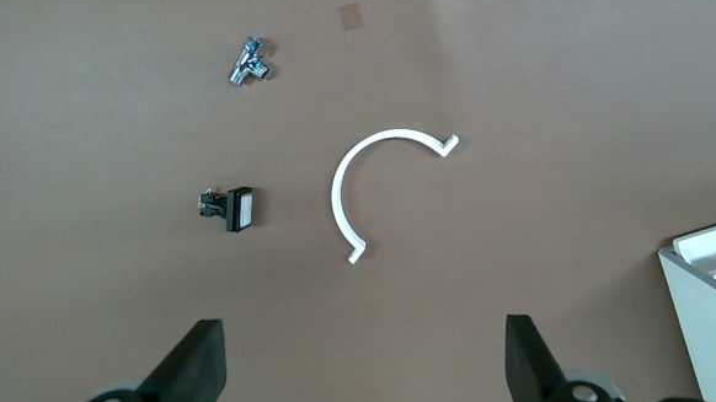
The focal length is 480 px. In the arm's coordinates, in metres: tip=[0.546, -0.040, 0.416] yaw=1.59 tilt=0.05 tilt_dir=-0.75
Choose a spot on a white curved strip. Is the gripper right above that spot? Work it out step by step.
White curved strip: pixel (395, 134)
Spot straight below the gripper: (402, 153)
Gap right in the picture ≈ -0.008 m
Gap up in the picture ≈ 0.024 m
Picture right, in the arm's axes = (cos(yaw), sin(yaw)) = (cos(1.59), sin(1.59)) = (-0.019, 1.000)
Picture up, in the arm's axes = (-sin(yaw), cos(yaw)) = (-1.000, -0.019)
Move = gap right × picture right + gap up × picture up = -0.008 × (-0.019, 1.000) + 0.024 × (-1.000, -0.019) = (-0.024, -0.008) m
Target = tip + move = (0.546, -0.040) + (-0.024, -0.008) = (0.522, -0.048) m
Distance to move = √((-0.024)² + (-0.008)²) = 0.025 m
Lined up (within 0.02 m)? 0.025 ≥ 0.02, so no
